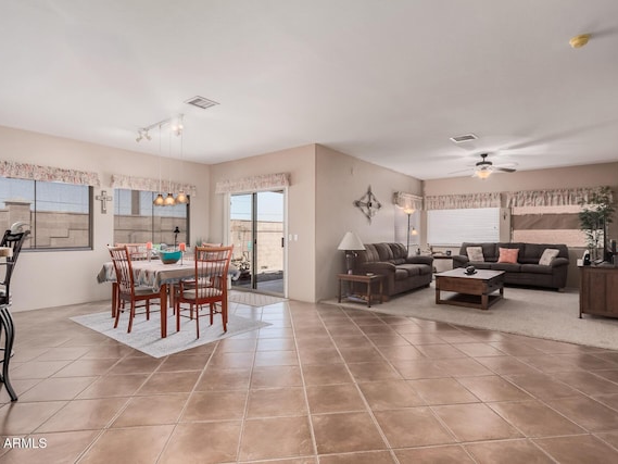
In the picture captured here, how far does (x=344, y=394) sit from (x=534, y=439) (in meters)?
1.14

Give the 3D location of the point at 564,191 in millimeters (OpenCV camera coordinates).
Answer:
(5521, -866, 7285)

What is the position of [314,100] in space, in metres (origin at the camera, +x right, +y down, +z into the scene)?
(0.06, -1.47, 3.84)

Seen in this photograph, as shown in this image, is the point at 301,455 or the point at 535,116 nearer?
the point at 301,455

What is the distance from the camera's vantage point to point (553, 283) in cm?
663

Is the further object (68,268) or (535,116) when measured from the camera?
(68,268)

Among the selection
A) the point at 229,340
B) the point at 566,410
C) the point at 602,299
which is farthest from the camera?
the point at 602,299

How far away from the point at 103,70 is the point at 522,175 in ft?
27.1

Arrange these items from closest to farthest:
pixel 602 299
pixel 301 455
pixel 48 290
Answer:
1. pixel 301 455
2. pixel 602 299
3. pixel 48 290

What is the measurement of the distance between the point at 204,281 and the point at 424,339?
2612mm

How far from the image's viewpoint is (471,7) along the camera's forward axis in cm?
223

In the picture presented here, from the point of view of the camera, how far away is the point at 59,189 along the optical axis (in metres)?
5.53

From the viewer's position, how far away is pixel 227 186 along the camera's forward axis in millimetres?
6925

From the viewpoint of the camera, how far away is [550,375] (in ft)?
8.91

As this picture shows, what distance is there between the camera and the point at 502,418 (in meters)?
2.08

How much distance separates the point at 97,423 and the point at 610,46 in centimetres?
452

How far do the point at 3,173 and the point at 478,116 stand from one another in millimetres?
6381

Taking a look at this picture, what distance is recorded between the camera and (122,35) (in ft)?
8.59

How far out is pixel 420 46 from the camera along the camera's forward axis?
2.71 metres

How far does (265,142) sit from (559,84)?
3950 mm

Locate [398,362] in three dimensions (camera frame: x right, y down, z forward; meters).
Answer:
(0.79, 1.16, 3.02)

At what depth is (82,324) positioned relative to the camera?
4.29m

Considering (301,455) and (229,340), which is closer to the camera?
(301,455)
